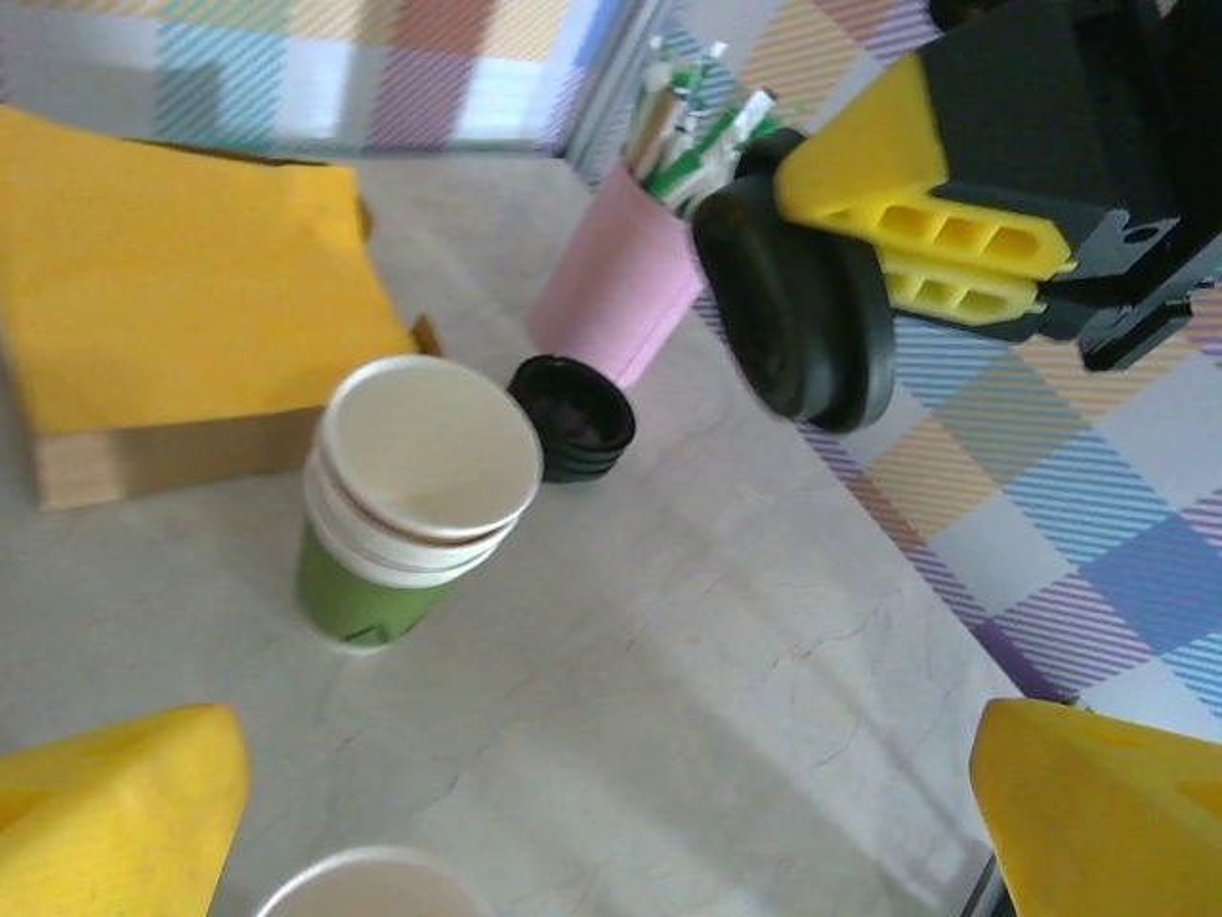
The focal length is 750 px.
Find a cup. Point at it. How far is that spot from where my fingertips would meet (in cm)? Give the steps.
Where the fingertips would meet: at (606, 744), depth: about 9.3 cm
Cup: at (625, 281), depth: about 52.2 cm
Ahead = object depth - fingertip depth = 52.2 - 9.3 = 42.9 cm
Right of the fingertips: about 1.7 cm
Down from the fingertips: about -16.0 cm
Distance = sqrt(ahead^2 + right^2 + down^2) = sqrt(42.9^2 + 1.7^2 + (-16.0)^2) = 45.8 cm
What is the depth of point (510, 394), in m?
0.48
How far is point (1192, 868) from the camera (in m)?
0.06
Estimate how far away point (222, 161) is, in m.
0.46
